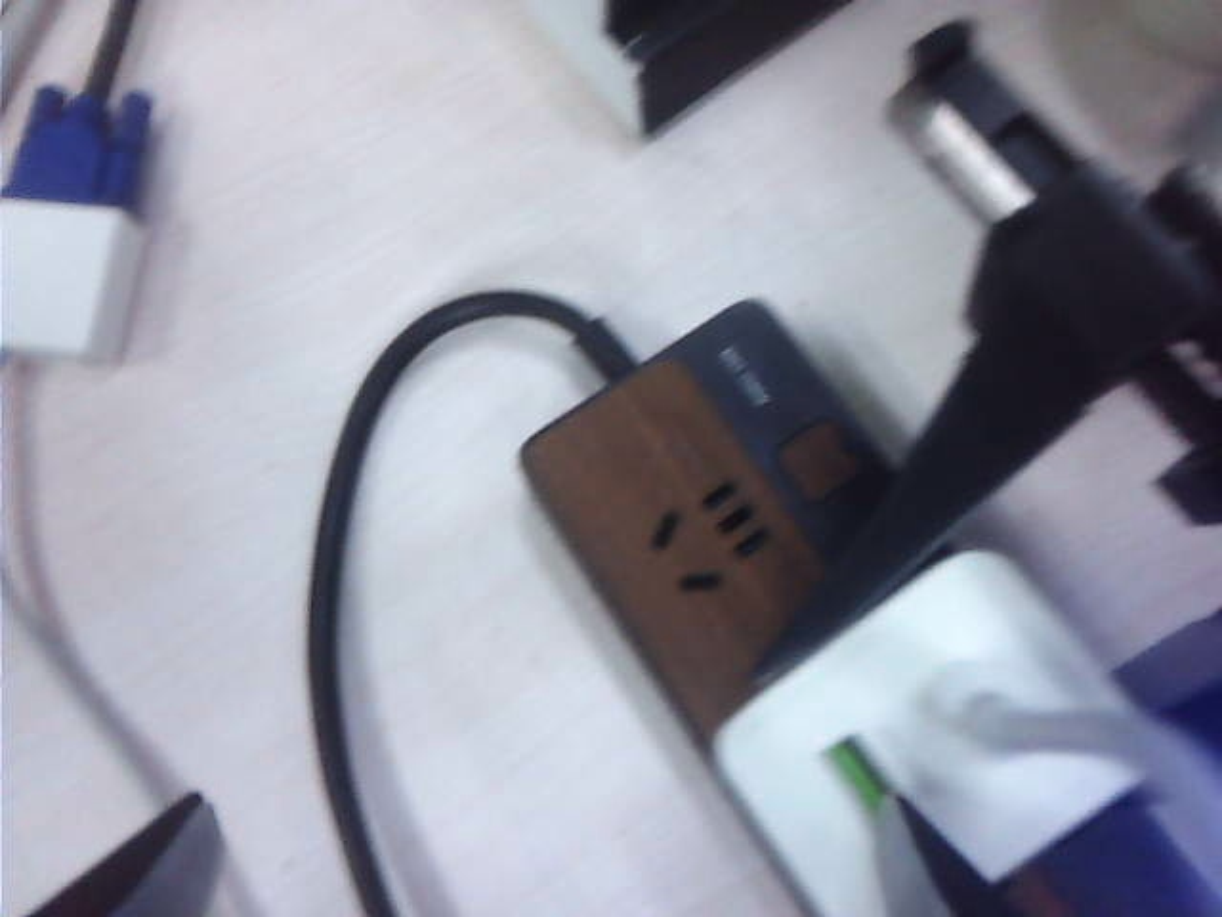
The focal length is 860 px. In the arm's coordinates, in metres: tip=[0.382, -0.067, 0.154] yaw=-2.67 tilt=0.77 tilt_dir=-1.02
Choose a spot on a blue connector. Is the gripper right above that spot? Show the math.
Blue connector: at (77, 153)
Where the gripper would land: (619, 744)
Gap right in the picture ~ -0.148 m
Gap up in the picture ~ 0.147 m
Picture right, in the arm's axes = (cos(yaw), sin(yaw)) = (cos(-2.67), sin(-2.67)) = (-0.891, -0.454)
Picture up, in the arm's axes = (-sin(yaw), cos(yaw)) = (0.454, -0.891)
Move = gap right * picture right + gap up * picture up = -0.148 * (-0.891, -0.454) + 0.147 * (0.454, -0.891) = (0.199, -0.064) m
Goal = tip + move = (0.382, -0.067) + (0.199, -0.064) = (0.581, -0.131) m
Distance to move = sqrt(0.199**2 + (-0.064)**2) = 0.209 m
Lined up (within 0.02 m)? 0.209 >= 0.02, so no
